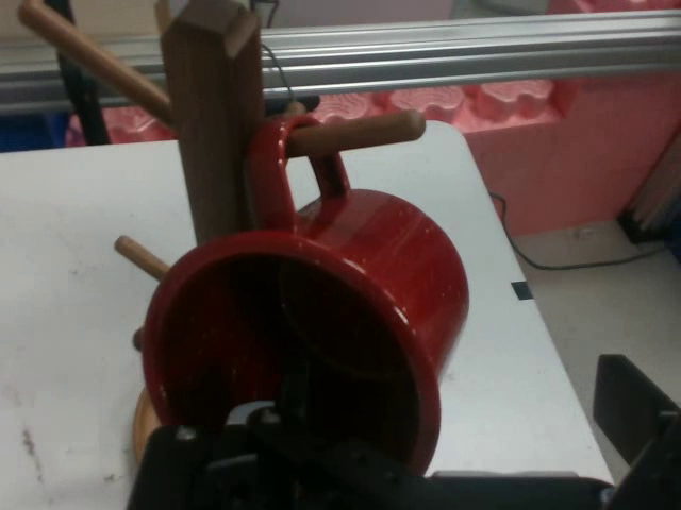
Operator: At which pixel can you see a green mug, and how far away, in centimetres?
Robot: Not visible.
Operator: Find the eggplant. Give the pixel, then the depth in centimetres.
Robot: Not in the image.
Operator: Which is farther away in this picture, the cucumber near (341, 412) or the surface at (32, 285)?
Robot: No cucumber in view.
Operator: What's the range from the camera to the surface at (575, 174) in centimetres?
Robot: About 122.3 centimetres.
